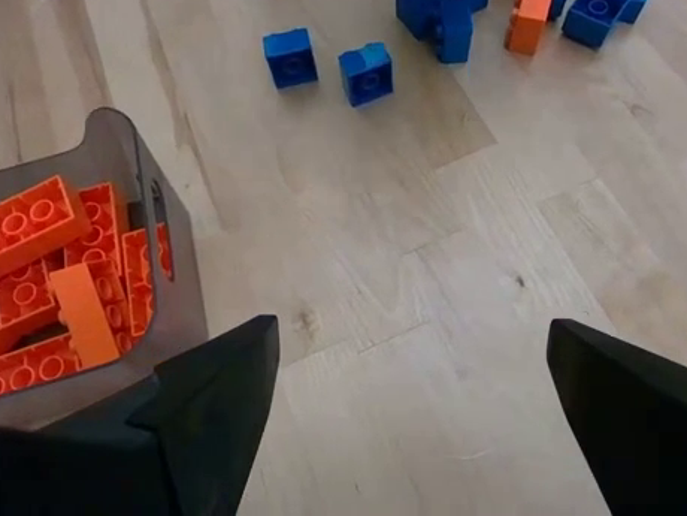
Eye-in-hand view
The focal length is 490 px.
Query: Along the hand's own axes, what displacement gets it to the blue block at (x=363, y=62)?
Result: Approximately 19mm to the left, 60mm up and 243mm forward.
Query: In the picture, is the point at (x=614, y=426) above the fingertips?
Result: No.
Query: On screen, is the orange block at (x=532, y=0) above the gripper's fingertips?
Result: Yes.
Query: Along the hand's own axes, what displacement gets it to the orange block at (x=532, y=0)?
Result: Approximately 96mm to the right, 100mm up and 274mm forward.
